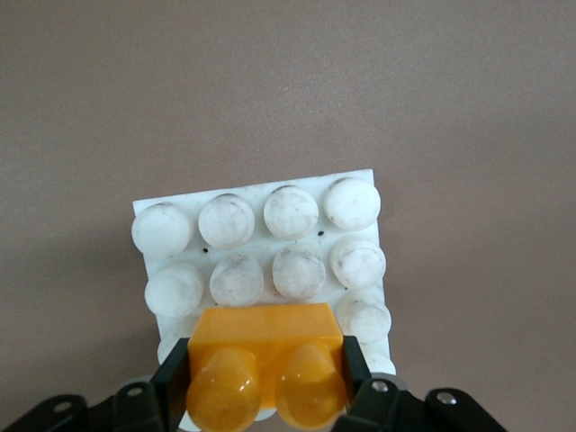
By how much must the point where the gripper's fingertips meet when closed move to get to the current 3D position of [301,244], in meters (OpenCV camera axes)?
(0.016, -0.050, 0.006)

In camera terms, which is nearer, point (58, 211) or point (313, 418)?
point (313, 418)

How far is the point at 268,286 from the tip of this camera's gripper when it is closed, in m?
0.03

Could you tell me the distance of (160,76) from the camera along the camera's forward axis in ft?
0.58

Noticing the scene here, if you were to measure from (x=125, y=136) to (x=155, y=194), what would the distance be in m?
0.03

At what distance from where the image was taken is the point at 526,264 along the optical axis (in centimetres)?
20.9

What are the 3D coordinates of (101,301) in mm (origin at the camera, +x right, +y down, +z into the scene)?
(-103, 44, 188)

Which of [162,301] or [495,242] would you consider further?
[495,242]

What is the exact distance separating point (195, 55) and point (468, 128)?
15.3 centimetres

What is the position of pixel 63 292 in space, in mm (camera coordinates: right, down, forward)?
(-122, 39, 186)

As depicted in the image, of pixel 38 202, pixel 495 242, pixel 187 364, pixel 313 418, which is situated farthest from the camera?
pixel 495 242

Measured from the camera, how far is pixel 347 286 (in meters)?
0.17

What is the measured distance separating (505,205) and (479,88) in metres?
0.07

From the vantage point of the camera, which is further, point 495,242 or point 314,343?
point 495,242

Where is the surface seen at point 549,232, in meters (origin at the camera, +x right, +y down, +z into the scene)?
(0.155, 0.008, 0.208)

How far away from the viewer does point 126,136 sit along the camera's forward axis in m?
0.18

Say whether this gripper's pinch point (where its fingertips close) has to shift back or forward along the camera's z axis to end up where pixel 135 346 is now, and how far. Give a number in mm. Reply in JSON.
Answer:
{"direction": "forward", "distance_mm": 29}

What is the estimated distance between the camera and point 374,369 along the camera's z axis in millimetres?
172

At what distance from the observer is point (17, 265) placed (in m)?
0.18

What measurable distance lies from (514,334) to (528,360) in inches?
0.84

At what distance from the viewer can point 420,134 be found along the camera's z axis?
0.631ft

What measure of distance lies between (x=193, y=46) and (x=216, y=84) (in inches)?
0.85

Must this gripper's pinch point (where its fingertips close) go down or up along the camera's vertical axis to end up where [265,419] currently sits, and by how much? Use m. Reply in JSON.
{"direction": "down", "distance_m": 0.055}

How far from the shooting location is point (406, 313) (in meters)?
0.21

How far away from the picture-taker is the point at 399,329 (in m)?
0.21

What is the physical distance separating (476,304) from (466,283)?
0.051 ft

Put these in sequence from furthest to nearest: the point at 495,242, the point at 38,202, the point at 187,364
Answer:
1. the point at 495,242
2. the point at 38,202
3. the point at 187,364
